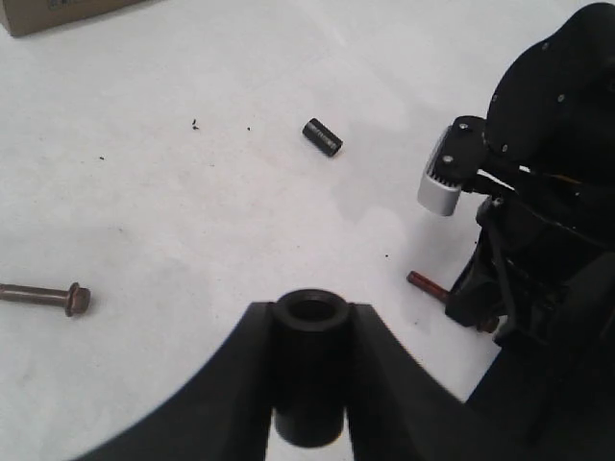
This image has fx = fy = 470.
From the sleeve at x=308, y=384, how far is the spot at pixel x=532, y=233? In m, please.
0.180
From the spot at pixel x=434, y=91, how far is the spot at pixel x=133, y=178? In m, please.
0.313
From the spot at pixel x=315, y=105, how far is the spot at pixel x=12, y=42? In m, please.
0.242
